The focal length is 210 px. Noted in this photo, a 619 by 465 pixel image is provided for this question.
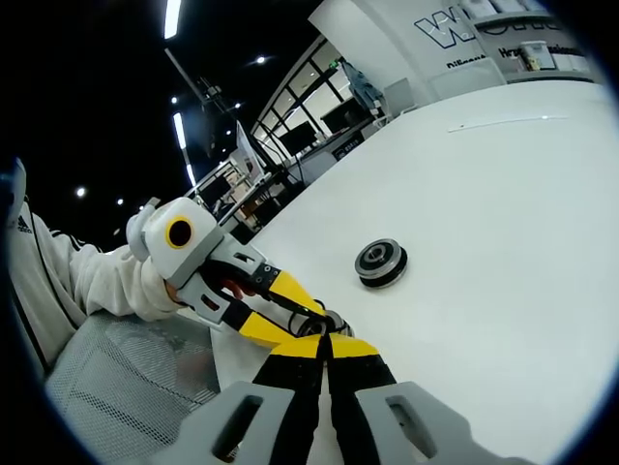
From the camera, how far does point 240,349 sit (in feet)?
0.655

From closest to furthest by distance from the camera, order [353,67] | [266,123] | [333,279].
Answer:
[333,279] → [353,67] → [266,123]

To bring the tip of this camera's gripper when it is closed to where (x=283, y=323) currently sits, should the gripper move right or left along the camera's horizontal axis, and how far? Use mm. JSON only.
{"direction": "left", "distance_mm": 41}

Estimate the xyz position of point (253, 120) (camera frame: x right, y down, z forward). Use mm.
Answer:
(-1674, -2997, 4431)

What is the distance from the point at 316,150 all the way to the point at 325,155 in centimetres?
15.6

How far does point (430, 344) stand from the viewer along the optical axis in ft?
0.312

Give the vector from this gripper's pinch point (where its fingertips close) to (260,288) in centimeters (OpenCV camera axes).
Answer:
(-5.0, -2.2, 2.9)

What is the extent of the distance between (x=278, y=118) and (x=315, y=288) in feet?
17.305

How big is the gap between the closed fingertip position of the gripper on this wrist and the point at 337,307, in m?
0.046

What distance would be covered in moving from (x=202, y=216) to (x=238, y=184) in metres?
4.160

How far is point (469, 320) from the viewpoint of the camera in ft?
0.292

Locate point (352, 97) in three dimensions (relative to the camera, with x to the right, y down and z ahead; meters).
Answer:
(0.519, -2.205, 2.641)

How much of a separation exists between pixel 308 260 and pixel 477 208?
0.696 ft

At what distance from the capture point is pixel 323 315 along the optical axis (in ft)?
0.454

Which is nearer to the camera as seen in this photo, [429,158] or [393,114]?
[429,158]

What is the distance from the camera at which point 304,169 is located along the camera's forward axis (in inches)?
95.39

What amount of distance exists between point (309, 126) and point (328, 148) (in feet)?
2.931

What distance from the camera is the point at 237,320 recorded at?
5.35 inches

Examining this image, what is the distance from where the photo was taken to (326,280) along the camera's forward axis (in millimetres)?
212

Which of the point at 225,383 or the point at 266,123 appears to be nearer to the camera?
the point at 225,383

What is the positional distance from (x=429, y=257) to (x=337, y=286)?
9.1 cm

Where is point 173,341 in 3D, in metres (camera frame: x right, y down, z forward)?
(-0.210, 0.149, 0.211)

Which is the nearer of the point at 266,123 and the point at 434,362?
the point at 434,362

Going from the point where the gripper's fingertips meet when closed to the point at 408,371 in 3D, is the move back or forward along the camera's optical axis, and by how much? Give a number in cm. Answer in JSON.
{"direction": "back", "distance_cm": 3.5}

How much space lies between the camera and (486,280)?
98 millimetres

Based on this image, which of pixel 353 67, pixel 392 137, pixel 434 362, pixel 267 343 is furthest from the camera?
pixel 353 67

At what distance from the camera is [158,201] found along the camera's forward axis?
4.044 meters
